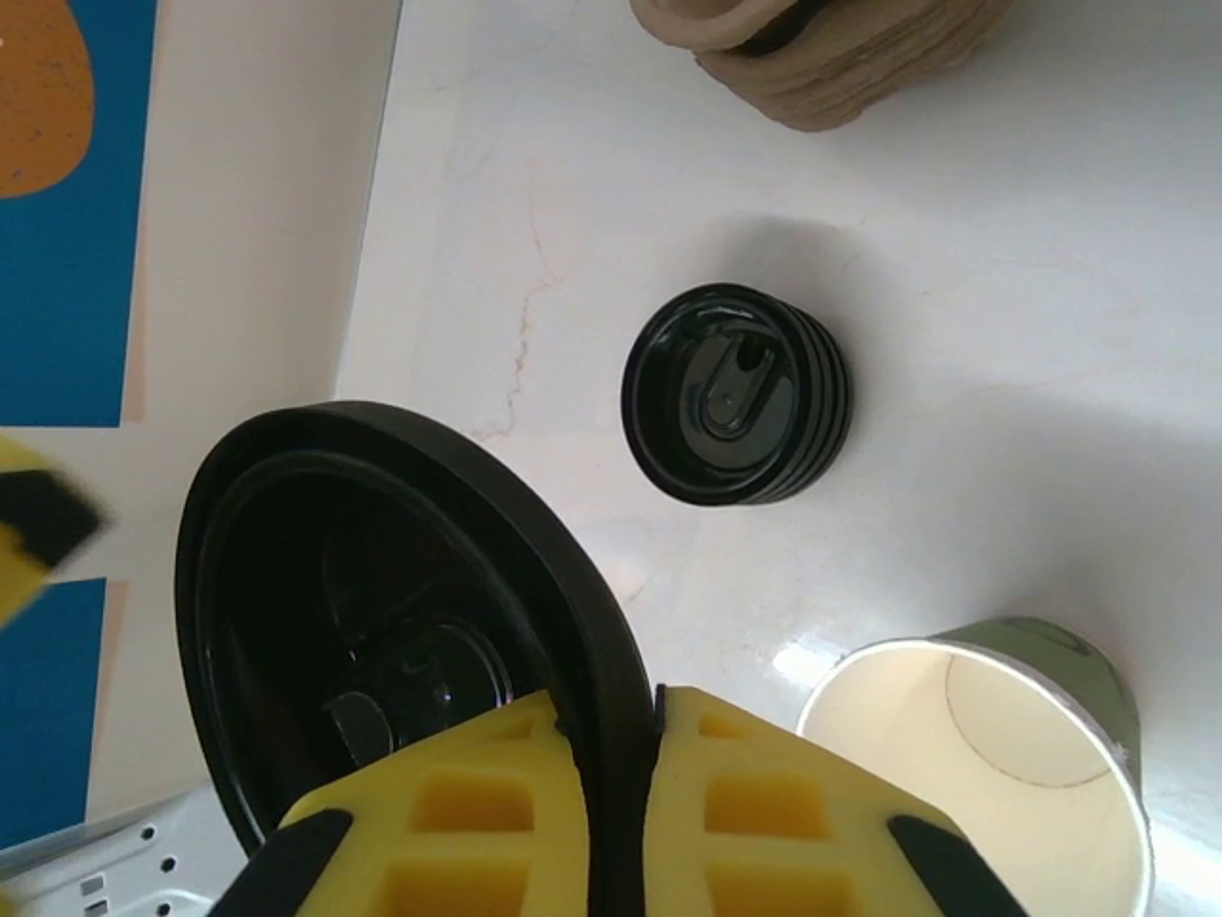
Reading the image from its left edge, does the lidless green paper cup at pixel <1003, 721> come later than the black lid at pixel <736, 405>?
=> Yes
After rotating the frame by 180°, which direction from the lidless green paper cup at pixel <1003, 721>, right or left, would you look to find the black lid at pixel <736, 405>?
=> Right
